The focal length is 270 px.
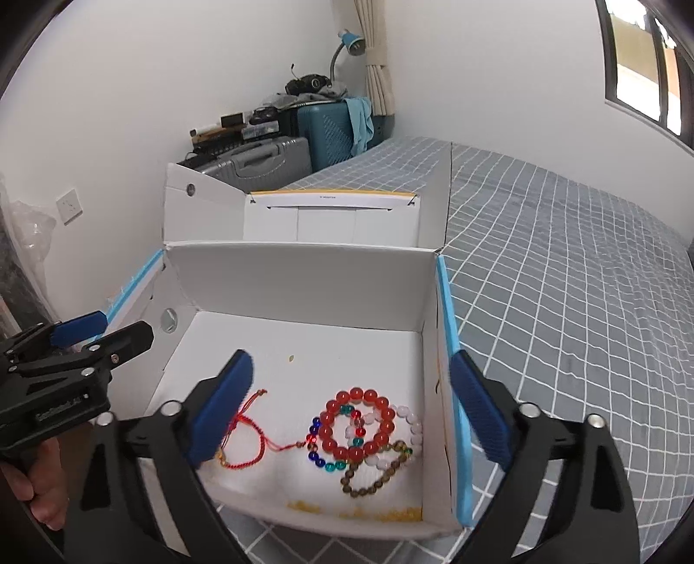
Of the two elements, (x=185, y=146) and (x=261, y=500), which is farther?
(x=185, y=146)

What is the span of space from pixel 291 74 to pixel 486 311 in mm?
1204

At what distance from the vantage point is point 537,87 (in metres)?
0.644

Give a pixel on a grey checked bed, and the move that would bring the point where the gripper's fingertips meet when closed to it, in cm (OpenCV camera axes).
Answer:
(564, 269), offset (43.6, -6.3, 30.0)

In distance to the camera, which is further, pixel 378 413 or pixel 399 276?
pixel 399 276

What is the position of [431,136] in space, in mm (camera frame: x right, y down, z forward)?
(360, -684, 1079)

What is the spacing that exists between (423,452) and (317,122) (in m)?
1.019

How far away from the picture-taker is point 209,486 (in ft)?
0.581

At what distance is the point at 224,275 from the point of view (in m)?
0.301

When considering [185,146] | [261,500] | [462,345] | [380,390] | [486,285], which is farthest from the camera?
[185,146]

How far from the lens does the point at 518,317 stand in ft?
1.094

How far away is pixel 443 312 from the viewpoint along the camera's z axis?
19.8cm

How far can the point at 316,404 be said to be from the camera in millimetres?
254

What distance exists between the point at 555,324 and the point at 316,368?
351 mm

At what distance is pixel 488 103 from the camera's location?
0.821 meters

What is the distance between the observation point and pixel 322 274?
0.282 m

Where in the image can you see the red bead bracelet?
(358, 419)

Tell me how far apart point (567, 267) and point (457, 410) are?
1.653ft

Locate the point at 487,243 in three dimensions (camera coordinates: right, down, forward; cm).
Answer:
(27.9, -8.2, 50.7)
